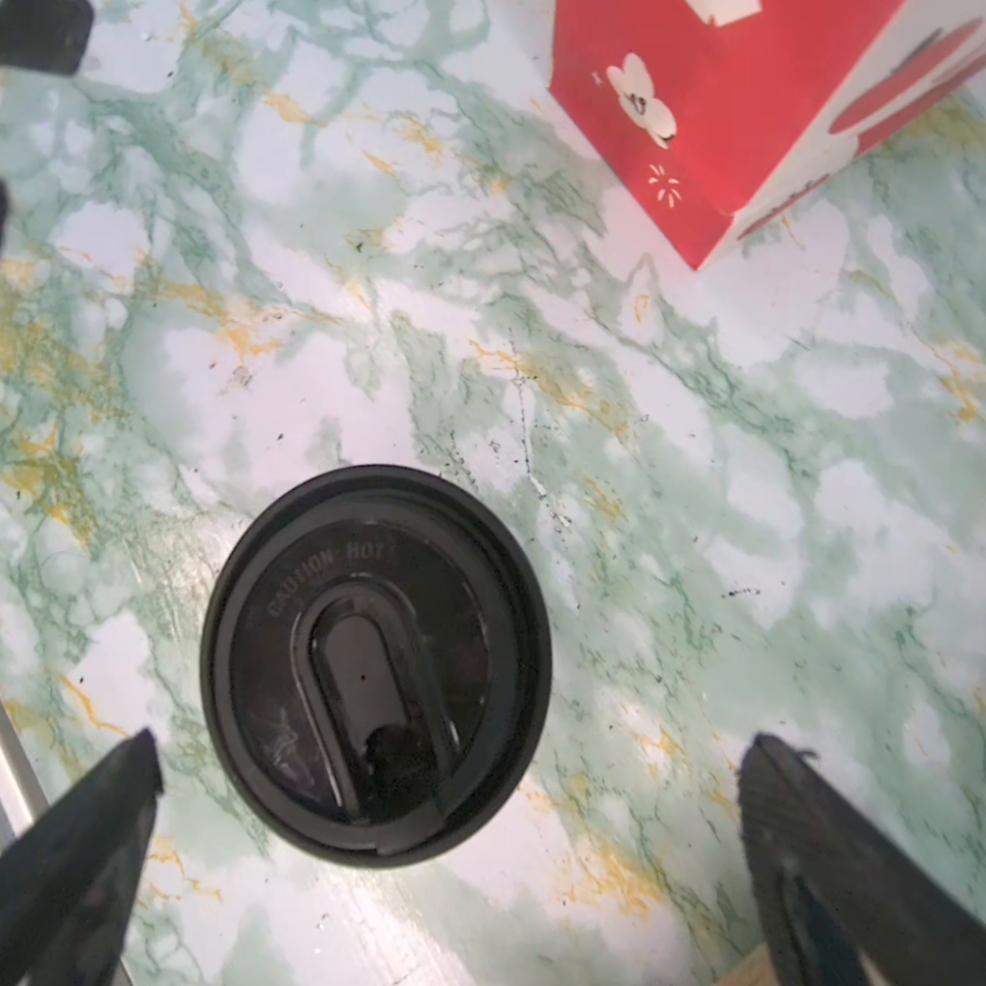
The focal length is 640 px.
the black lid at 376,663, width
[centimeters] roughly 8.3 centimeters
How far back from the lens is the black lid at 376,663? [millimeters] roughly 149 millimeters
